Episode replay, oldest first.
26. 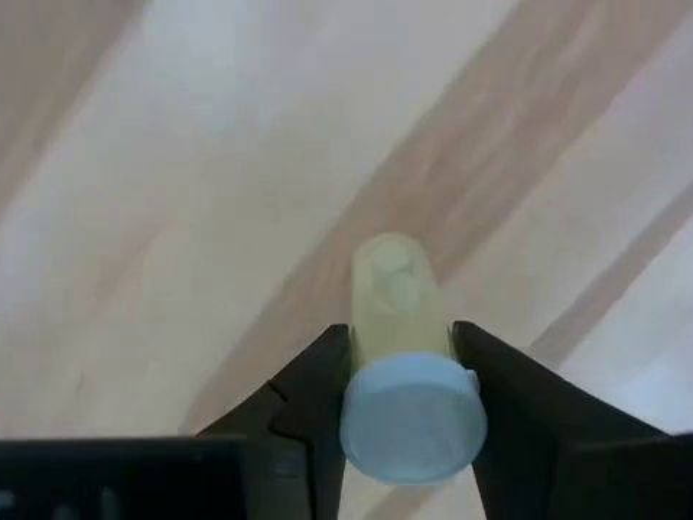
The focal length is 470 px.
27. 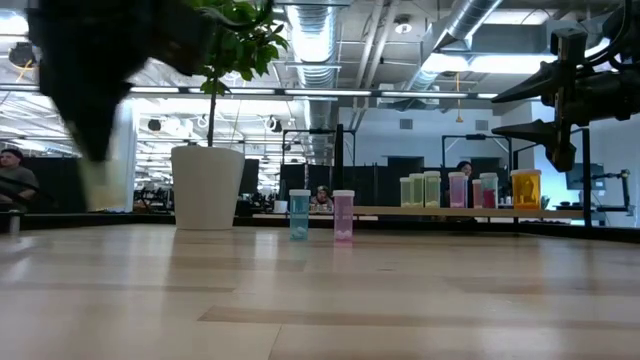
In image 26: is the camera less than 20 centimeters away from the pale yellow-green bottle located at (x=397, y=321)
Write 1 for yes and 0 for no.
1
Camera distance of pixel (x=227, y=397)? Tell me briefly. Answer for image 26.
Roughly 18.4 centimeters.
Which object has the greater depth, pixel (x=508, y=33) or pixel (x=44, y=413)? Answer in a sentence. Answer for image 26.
That's pixel (x=44, y=413).
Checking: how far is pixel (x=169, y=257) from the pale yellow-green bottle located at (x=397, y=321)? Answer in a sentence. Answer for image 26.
It comes to 10.6 centimeters.
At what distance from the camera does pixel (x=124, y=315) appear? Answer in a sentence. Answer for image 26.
It's roughly 17.5 centimeters from the lens.
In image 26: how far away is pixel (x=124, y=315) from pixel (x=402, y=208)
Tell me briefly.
Roughly 11.0 centimeters.
